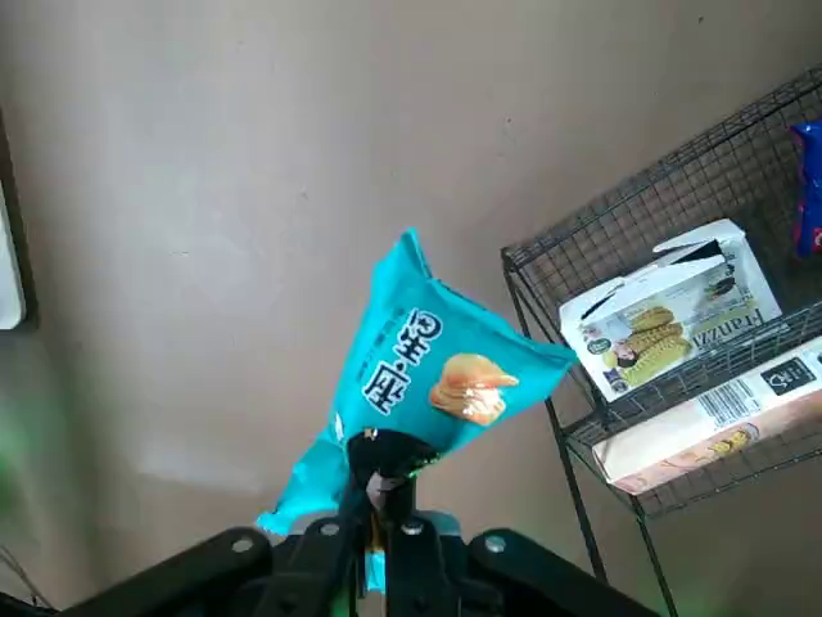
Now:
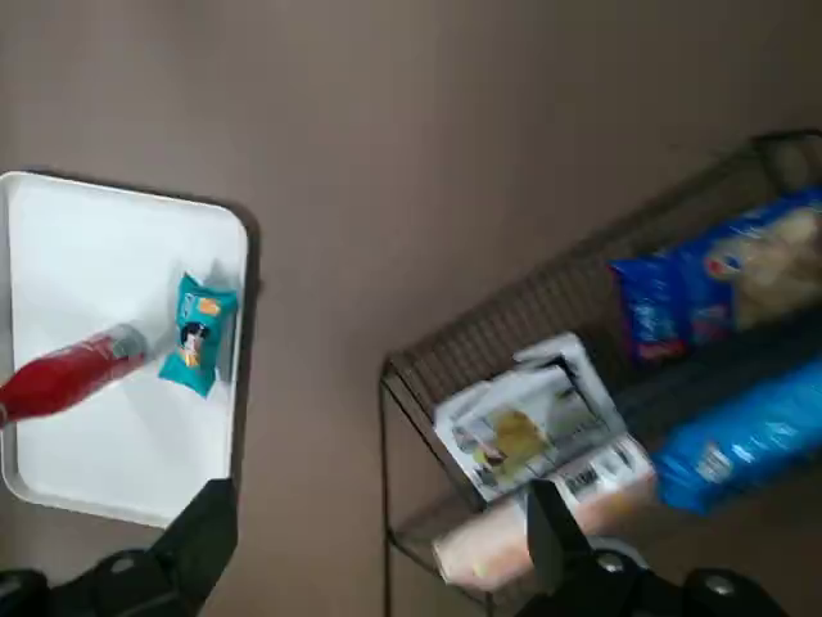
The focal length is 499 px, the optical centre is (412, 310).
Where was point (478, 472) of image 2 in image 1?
[606, 374]
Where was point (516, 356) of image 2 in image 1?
[658, 247]
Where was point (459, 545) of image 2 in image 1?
[623, 445]
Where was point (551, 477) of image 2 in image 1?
[735, 372]
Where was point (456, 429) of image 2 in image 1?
[585, 328]
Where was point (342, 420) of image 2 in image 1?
hidden
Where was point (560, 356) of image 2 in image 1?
[715, 244]
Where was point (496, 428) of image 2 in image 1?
[633, 326]
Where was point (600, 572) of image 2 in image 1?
on the gripper
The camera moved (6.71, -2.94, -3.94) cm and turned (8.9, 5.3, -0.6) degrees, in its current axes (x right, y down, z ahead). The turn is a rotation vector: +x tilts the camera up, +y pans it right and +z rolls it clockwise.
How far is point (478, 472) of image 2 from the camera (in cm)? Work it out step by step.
Same point in image 1: (606, 374)
Lens distortion: small
Without the rotation = (606, 374) rotated by (-8.9, -5.3, 0.6) degrees = (559, 454)
Parallax in x = 559 - 478 = 81 px
Pixels from centre = 559 - 412 = 147 px
Depth = (focal length * move right - pixels from centre * move ahead) / parallax = (499 * 6.71 - 147 * (-3.94)) / 81 = (3348.29 - (-579.18)) / 81 = 3927.47 / 81 = 48.5 cm
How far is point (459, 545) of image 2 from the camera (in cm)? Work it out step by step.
Same point in image 1: (623, 445)
Lens distortion: small
Without the rotation = (623, 445) rotated by (-8.9, -5.3, 0.6) degrees = (579, 528)
Parallax in x = 579 - 459 = 120 px
Pixels from centre = 579 - 412 = 167 px
Depth = (focal length * move right - pixels from centre * move ahead) / parallax = (499 * 6.71 - 167 * (-3.94)) / 120 = (3348.29 - (-657.98)) / 120 = 4006.27 / 120 = 33.4 cm
